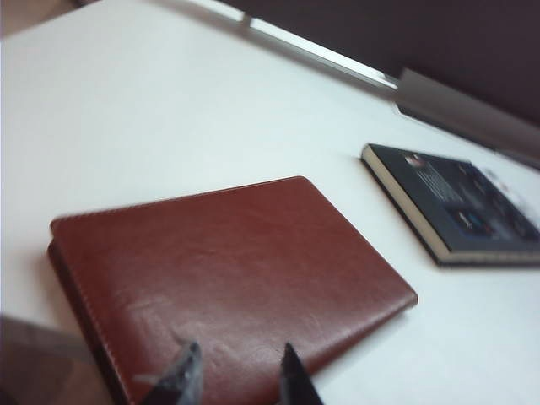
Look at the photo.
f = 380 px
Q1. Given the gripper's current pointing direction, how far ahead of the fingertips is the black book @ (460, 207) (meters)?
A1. Roughly 0.320 meters.

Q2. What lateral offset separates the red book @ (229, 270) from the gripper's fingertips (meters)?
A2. Close to 0.023 meters to the left.

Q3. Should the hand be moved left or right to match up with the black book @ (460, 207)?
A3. My answer: right.

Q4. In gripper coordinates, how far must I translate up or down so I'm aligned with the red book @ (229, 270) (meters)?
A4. The up/down move of the end effector in its own frame that lines it up with the red book @ (229, 270) is 0.076 meters down.

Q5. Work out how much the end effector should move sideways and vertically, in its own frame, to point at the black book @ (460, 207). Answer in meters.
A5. You'd move 0.215 meters to the right and 0.137 meters down.

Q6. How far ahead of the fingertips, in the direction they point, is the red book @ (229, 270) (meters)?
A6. About 0.127 meters along the axis.

